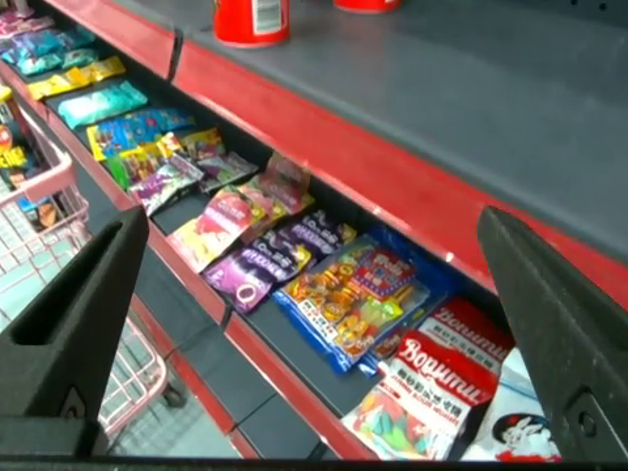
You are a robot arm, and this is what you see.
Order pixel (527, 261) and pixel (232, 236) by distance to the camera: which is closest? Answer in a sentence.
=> I'd say pixel (527, 261).
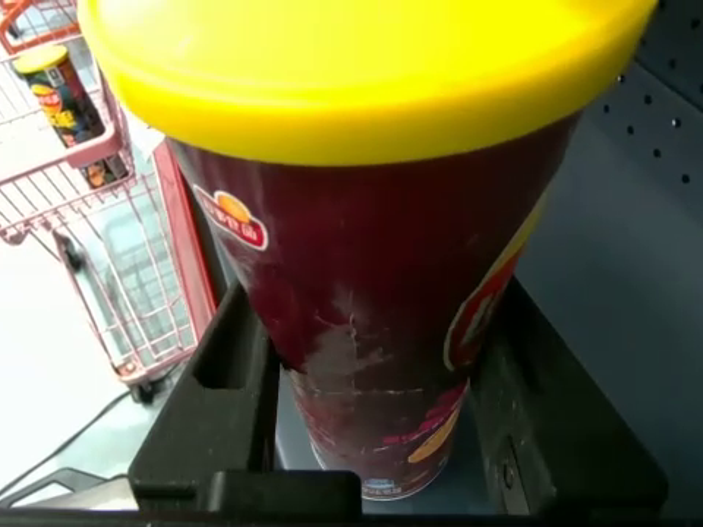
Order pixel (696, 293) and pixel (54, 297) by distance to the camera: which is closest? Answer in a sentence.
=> I'd say pixel (696, 293).
